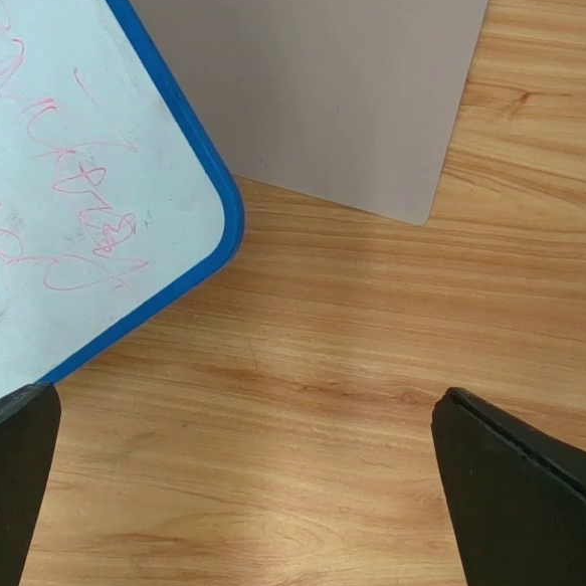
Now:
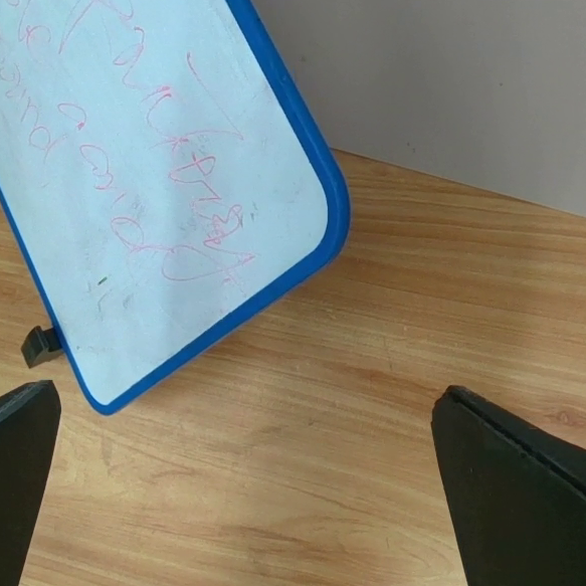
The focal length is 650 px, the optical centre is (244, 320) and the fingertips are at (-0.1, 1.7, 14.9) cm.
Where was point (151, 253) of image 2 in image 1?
[31, 264]
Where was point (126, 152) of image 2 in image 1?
[1, 163]
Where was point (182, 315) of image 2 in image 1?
[68, 324]
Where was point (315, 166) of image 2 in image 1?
[211, 176]
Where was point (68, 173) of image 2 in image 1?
out of view
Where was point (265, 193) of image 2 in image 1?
[160, 202]
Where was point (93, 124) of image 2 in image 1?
out of view
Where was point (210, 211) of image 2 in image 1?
[100, 220]
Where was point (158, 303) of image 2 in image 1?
[39, 314]
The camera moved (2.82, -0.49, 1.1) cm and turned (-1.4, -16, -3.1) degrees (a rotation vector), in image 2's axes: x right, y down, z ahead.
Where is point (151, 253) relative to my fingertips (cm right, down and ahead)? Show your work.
In image 1: (31, 264)
Lens distortion: small
With the camera's turn undone = (31, 264) rotated by (1.4, 16, 3.1) degrees = (223, 245)
Parallax in x = 223 - 151 = 72 px
Pixels from centre = 223 - 244 = -21 px
Depth = (focal length * move right - pixels from centre * move ahead) / parallax = (650 * 2.82 - (-21) * 1.1) / 72 = (1833 - (-23.1)) / 72 = 1856.1 / 72 = 25.8 cm
Right of the camera = (x - centre x) * depth / focal length = (151 - 244) * 25.8 / 650 = -3.7 cm
Down from the camera = (y - centre y) * depth / focal length = (253 - 320) * 25.8 / 650 = -2.7 cm
From the fingertips = (right, down, depth) - fingertips = (-3.7, -2.7, 25.8) - (-0.1, 1.7, 14.9) = (-3.6, -4.4, 10.9) cm
Between the fingers? no
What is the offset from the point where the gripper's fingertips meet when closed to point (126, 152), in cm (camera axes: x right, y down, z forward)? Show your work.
In image 1: (1, 163)
Lens distortion: small
With the camera's turn undone = (1, 163) rotated by (1.4, 16, 3.1) degrees = (201, 148)
Parallax in x = 201 - 126 = 75 px
Pixels from centre = 201 - 244 = -43 px
Depth = (focal length * move right - pixels from centre * move ahead) / parallax = (650 * 2.82 - (-43) * 1.1) / 75 = (1833 - (-47.3)) / 75 = 1880.3 / 75 = 25.1 cm
Right of the camera = (x - centre x) * depth / focal length = (126 - 244) * 25.1 / 650 = -4.6 cm
Down from the camera = (y - centre y) * depth / focal length = (152 - 320) * 25.1 / 650 = -6.5 cm
From the fingertips = (right, down, depth) - fingertips = (-4.6, -6.5, 25.1) - (-0.1, 1.7, 14.9) = (-4.5, -8.2, 10.2) cm
Between the fingers? no
